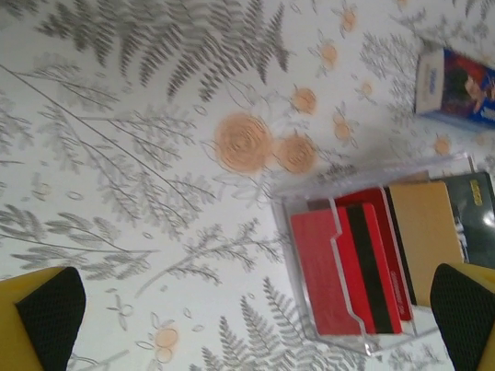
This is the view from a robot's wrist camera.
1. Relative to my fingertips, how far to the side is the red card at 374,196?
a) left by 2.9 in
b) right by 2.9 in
b
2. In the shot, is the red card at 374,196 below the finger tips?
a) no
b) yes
a
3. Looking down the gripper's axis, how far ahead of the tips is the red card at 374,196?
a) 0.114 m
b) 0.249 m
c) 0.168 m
a
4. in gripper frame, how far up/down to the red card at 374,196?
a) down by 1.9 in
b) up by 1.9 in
a
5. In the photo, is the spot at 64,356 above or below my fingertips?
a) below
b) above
a
